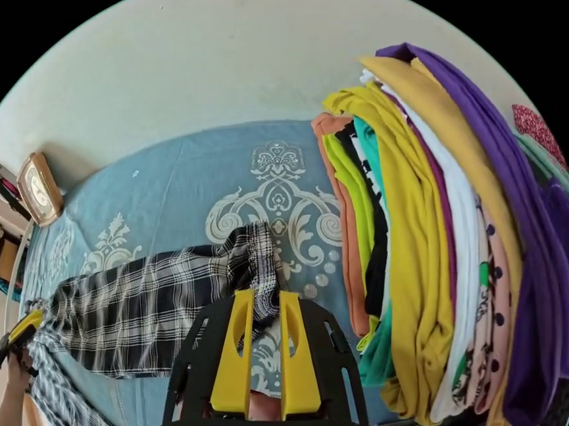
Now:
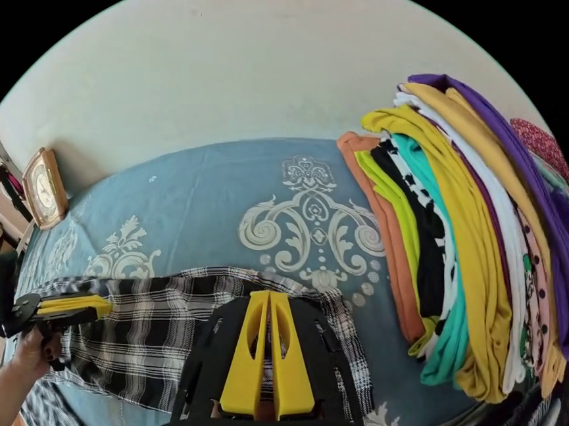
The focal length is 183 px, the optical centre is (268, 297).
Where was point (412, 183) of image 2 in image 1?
[369, 169]
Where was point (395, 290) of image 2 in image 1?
[347, 282]
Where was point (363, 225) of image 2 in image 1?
[327, 213]
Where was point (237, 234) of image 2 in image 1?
[204, 228]
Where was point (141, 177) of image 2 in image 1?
[126, 172]
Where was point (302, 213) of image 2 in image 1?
[265, 204]
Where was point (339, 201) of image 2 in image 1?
[305, 188]
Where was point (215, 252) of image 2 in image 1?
[184, 246]
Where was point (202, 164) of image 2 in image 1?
[180, 156]
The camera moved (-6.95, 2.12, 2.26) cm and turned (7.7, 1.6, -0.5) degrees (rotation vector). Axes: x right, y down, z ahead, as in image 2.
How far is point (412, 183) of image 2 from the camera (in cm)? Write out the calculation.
Same point in image 1: (369, 169)
Lens distortion: too large to triangulate
Depth ≈ 16.0 cm
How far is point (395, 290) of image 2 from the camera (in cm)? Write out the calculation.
Same point in image 1: (347, 282)
Lens distortion: too large to triangulate
Depth ≈ 20.1 cm
